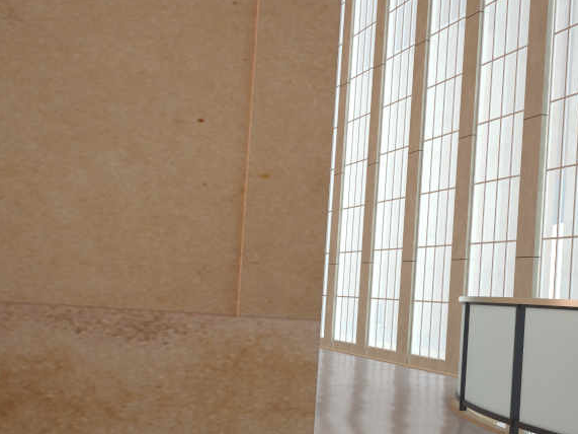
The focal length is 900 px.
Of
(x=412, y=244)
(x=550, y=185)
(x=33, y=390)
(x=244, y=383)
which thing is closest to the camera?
(x=33, y=390)

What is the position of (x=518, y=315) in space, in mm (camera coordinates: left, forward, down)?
(-2940, 11468, 1266)

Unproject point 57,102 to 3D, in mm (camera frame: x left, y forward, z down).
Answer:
(1357, 5264, -664)

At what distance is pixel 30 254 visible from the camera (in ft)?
16.9

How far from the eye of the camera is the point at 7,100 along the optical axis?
5.17 metres

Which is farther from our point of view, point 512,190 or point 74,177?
point 512,190

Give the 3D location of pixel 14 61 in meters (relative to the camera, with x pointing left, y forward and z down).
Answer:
(1.58, 5.20, -0.89)

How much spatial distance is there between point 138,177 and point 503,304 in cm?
771

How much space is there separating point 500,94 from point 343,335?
12.3 metres

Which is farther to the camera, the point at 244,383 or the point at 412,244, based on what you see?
the point at 412,244

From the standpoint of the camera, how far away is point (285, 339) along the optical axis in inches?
220

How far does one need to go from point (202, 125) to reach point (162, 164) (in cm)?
36

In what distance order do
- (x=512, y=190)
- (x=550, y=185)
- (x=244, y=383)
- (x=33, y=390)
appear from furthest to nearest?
(x=512, y=190)
(x=550, y=185)
(x=244, y=383)
(x=33, y=390)

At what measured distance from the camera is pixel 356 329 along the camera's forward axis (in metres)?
31.8

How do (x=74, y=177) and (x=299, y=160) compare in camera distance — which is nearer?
(x=74, y=177)

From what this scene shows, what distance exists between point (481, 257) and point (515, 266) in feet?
6.29

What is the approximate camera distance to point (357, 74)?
113 feet

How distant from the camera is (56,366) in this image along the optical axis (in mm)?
5130

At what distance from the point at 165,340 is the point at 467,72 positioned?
2207cm

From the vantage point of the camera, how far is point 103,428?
5.20 meters

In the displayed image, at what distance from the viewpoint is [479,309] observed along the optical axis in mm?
13016

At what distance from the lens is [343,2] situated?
120 ft

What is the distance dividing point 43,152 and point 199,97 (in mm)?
1005
